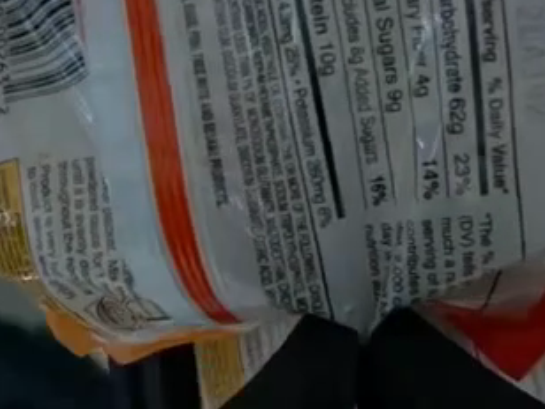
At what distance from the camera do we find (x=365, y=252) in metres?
0.085

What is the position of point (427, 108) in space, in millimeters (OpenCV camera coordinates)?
(22, -14, 80)

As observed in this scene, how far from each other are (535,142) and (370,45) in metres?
0.027

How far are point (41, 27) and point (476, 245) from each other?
0.075 m

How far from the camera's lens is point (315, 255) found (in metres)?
0.086

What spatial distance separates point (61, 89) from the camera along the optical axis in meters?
0.092

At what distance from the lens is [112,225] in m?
0.093

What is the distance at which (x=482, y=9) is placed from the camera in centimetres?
7.7

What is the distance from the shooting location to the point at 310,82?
8.2cm

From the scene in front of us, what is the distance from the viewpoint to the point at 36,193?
96 millimetres

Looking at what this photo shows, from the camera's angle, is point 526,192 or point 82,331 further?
point 82,331

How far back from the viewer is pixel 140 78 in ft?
0.288

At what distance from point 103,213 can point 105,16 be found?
0.030 m

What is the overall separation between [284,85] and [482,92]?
0.028 metres

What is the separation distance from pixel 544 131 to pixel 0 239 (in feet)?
0.291

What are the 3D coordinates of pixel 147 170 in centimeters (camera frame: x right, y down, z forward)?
(-1.9, -0.5, 8.9)

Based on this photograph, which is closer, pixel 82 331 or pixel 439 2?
pixel 439 2

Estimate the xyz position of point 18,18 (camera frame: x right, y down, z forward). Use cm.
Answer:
(-4.0, -3.0, 9.4)

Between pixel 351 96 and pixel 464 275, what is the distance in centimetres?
3.1

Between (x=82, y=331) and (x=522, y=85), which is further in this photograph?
(x=82, y=331)

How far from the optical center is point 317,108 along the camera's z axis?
0.082 m
